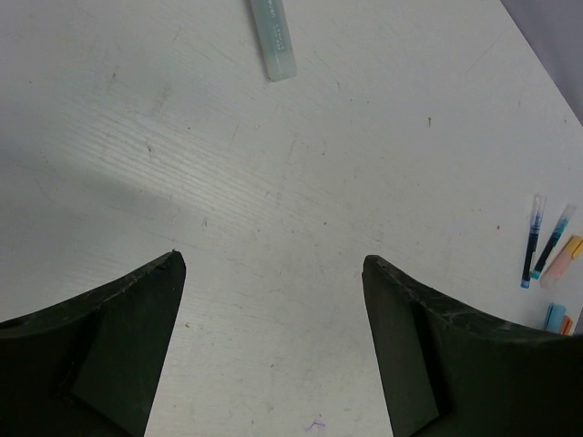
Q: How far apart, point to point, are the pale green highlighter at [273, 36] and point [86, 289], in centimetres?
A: 21.8 centimetres
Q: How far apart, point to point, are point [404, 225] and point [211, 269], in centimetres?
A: 21.5 centimetres
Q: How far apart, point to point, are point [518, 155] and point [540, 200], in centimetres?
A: 10.4 centimetres
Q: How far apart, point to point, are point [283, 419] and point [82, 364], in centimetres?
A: 31.1 centimetres
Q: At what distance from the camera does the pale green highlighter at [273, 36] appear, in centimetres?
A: 25.7 centimetres
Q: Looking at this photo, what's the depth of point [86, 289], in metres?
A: 0.235 metres
